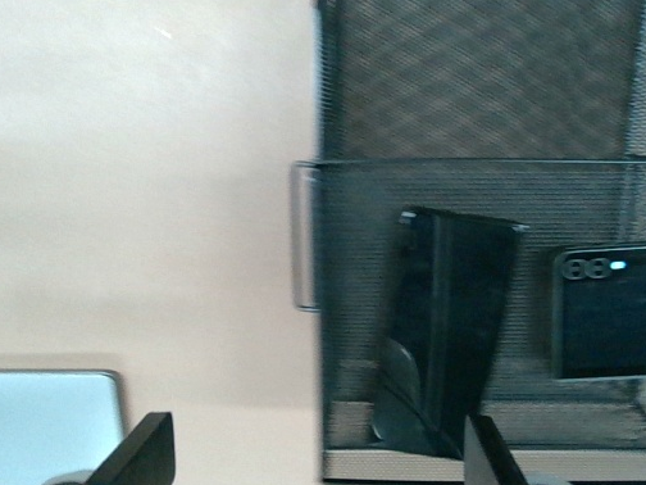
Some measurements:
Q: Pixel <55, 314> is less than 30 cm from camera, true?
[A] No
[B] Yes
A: A
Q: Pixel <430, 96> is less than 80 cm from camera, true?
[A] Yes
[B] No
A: A
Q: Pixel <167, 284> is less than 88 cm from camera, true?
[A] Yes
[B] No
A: A
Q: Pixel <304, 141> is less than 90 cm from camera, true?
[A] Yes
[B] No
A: A
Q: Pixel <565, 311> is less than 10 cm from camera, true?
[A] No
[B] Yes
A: A
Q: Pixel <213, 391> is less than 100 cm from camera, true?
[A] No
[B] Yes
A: B
